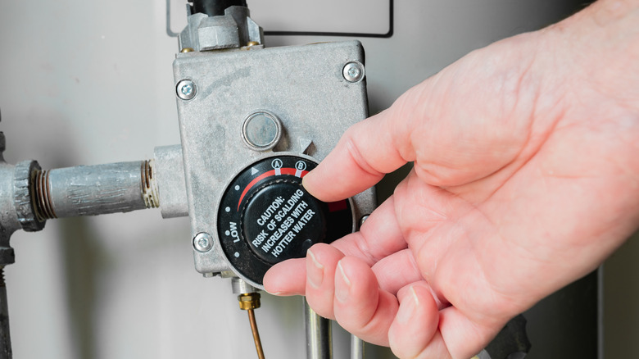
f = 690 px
I'm wondering whether the black temperature dial seen at 275,216 is less wide than 10 centimetres. -> yes
Depth estimate for the galvanized steel pipe seen at 94,190, please. In centimetres, please. No need to be exact. -> 33 centimetres
For a two-finger grasp, how wide is the galvanized steel pipe seen at 94,190, in centimetres? No need to be exact. -> 2 centimetres
Does the width of the silver metal housing seen at 275,93 exceed 20 centimetres? -> no
